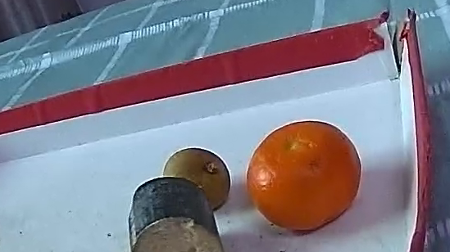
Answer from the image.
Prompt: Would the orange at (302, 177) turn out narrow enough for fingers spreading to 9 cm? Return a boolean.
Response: True

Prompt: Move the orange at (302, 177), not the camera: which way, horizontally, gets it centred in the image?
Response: left

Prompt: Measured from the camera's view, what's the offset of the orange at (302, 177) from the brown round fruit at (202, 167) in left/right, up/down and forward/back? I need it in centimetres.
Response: right: 4.3, down: 0.2, back: 3.3

